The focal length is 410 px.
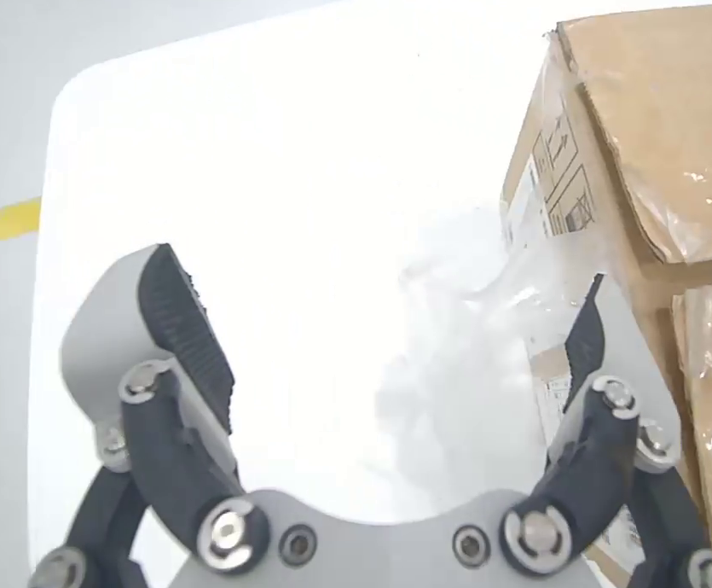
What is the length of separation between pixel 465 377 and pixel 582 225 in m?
0.155

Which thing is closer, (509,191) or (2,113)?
(509,191)

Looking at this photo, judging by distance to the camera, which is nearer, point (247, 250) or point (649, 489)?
point (649, 489)

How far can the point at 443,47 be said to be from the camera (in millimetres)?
349

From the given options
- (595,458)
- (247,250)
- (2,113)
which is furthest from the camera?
(2,113)

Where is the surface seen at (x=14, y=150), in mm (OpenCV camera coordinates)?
(-976, -406, 1155)

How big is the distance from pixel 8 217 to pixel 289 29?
1.097 m

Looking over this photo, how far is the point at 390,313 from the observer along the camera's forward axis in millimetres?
304

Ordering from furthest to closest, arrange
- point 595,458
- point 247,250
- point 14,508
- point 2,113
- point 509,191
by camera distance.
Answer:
point 2,113 > point 14,508 > point 247,250 > point 509,191 > point 595,458

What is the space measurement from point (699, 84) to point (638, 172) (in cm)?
5.1

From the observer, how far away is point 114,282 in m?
0.098

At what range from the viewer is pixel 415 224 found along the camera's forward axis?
12.45 inches

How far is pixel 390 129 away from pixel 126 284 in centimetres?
29.1

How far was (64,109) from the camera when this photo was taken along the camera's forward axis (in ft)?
1.306

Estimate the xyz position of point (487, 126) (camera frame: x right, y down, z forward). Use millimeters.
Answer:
(111, -141, 326)

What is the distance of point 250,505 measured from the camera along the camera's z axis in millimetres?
65

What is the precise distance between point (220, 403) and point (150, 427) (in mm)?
30

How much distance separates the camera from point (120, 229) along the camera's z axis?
35.3 centimetres

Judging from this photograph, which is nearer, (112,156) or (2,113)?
(112,156)

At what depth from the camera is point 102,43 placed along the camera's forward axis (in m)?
1.240

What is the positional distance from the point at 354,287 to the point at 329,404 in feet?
0.284

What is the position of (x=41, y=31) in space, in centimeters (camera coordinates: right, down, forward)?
(-105.9, -87.2, 130.0)

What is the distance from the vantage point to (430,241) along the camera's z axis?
0.311 meters
